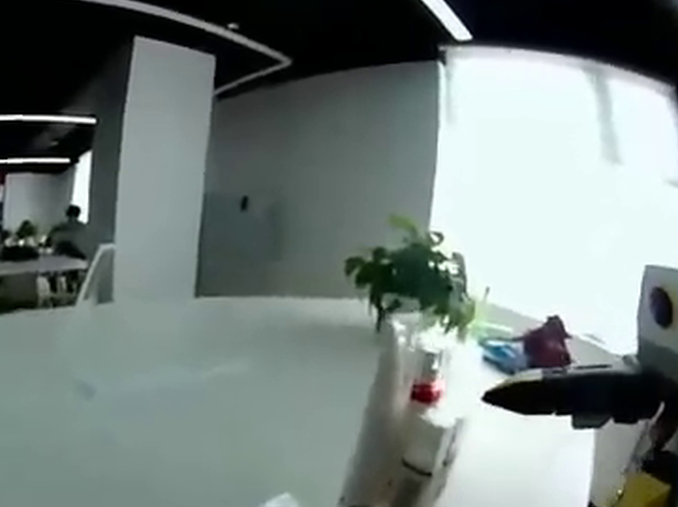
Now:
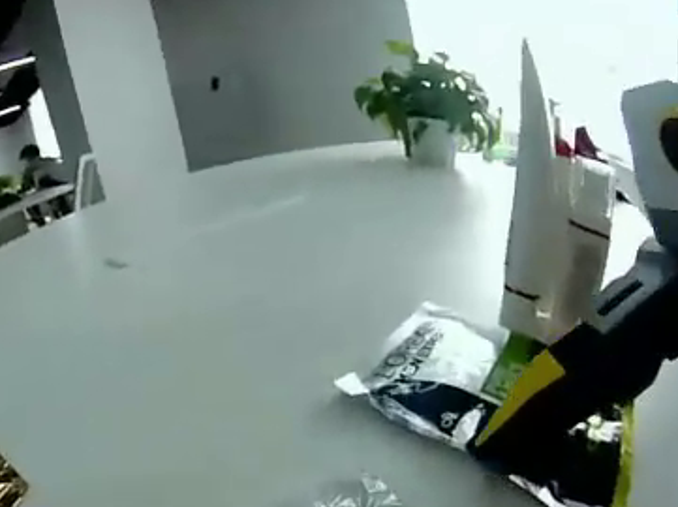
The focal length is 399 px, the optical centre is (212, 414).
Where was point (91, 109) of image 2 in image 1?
[127, 195]
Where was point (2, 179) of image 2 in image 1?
[30, 225]
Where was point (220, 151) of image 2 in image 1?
[234, 267]
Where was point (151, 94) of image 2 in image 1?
[184, 198]
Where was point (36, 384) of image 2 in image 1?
[3, 474]
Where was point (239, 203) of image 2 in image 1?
[203, 356]
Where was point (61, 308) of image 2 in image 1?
[35, 415]
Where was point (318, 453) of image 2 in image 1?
out of view
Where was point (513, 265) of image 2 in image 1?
[346, 484]
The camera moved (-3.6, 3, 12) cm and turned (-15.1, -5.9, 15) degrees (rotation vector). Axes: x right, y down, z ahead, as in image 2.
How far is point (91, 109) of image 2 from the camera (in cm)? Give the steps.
Same point in image 1: (127, 195)
Lens distortion: too large to triangulate
Depth ~ 194.4 cm
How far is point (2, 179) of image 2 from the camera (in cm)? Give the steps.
Same point in image 1: (30, 225)
Lens distortion: too large to triangulate
Depth ~ 401.2 cm
